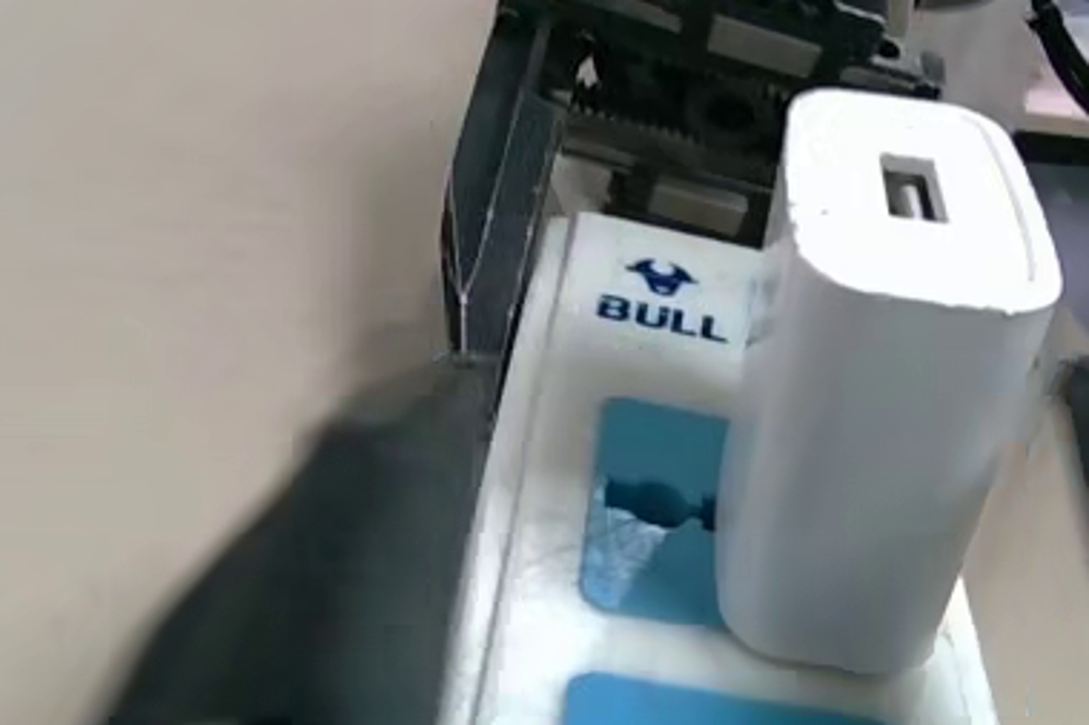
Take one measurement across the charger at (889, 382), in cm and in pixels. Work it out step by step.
True size ≈ 6.0 cm
Opposite edges: (835, 669), (943, 103)
Size in the image = √((943 − 835)² + (669 − 103)²) = 576 px
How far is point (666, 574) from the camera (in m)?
0.12
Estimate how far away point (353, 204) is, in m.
0.25
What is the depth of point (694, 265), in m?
0.17
